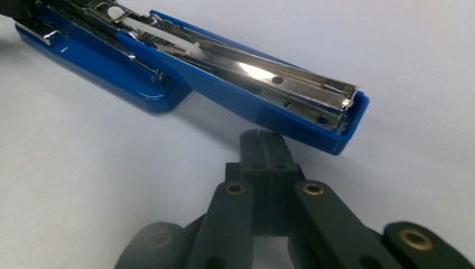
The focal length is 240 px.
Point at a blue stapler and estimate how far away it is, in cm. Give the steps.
Location: (149, 56)
Opposite edges: (175, 106), (203, 30)
Apparent size = √((203 - 175)² + (106 - 30)²) = 81 px
Physical size ≈ 4.1 cm
Depth = focal length · physical size / apparent size = 240 · 4.1 / 81 = 12.1 cm
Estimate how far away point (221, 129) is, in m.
0.125
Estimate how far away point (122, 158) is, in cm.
11.6
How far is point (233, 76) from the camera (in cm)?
9.9
